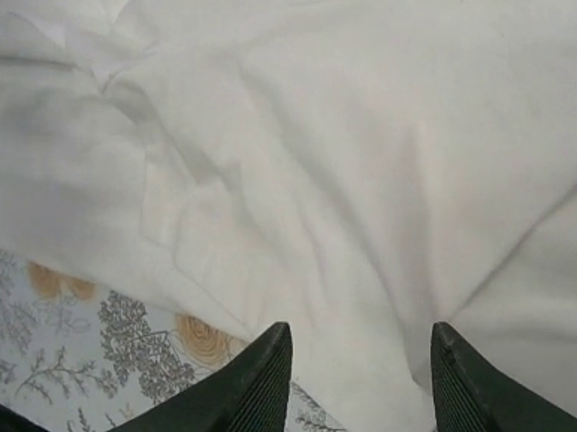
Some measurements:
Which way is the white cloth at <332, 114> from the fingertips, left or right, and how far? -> left 0.012 metres
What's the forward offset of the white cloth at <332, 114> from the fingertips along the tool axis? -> 0.113 metres
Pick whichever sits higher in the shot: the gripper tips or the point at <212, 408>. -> the gripper tips
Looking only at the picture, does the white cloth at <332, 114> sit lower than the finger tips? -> no
